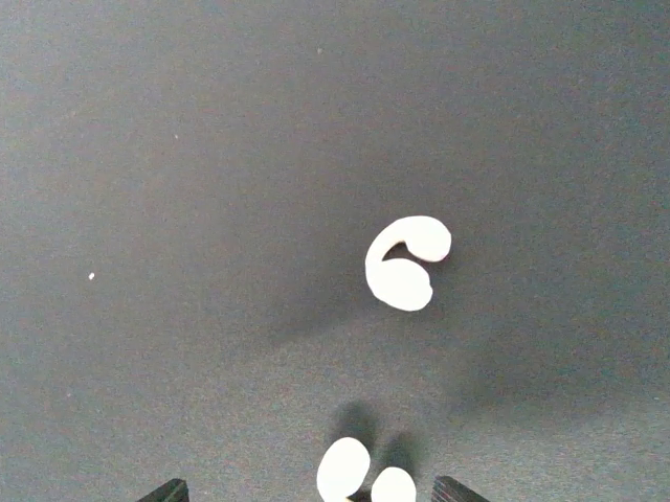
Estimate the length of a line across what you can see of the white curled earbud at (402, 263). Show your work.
Real size ~ 2.9 cm
Endpoints: (388, 304), (421, 215)
Apparent size = sqrt((421 - 388)**2 + (304 - 215)**2) = 95 px
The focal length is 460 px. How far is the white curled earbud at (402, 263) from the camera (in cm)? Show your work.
Depth = focal length * real size / apparent size = 460 * 2.9 / 95 = 14.0 cm
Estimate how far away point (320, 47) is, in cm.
16.8
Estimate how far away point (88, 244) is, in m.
0.188
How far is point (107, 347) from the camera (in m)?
0.176
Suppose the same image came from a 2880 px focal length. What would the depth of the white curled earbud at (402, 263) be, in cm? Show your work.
Depth = focal length * real size / apparent size = 2880 * 2.9 / 95 = 87.9 cm
